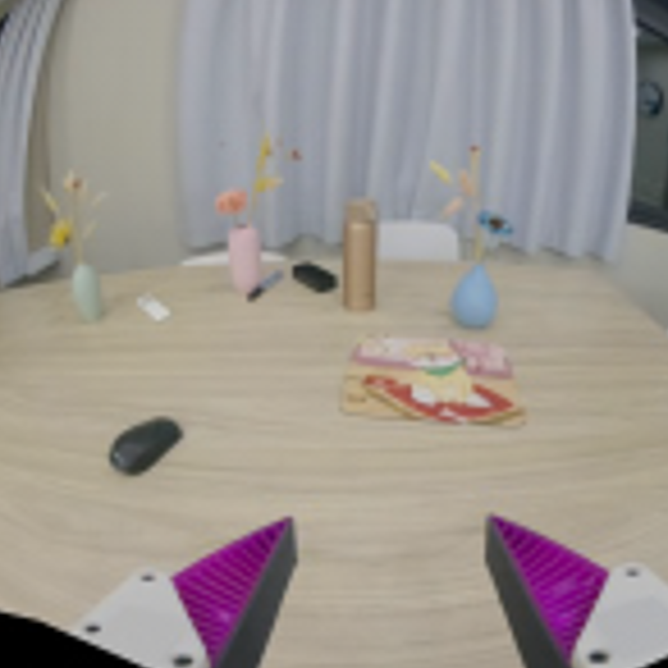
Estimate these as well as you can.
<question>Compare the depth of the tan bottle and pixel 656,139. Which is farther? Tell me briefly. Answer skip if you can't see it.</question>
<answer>Pixel 656,139, I'd say.</answer>
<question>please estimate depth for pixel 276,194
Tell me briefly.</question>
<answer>About 124.9 centimeters.</answer>
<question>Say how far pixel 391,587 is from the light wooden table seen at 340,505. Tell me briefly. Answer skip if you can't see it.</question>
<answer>Best guess: 10.9 centimeters.</answer>
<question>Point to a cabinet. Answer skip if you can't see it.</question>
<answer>skip</answer>
